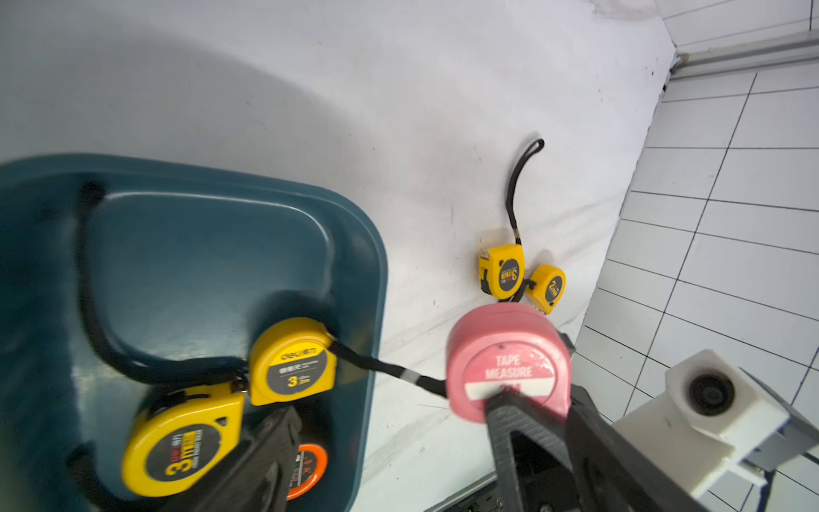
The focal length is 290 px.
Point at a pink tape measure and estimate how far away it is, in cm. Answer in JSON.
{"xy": [504, 344], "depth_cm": 12.6}
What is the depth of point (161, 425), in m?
0.158
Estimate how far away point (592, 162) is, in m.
0.417
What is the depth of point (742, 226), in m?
0.462
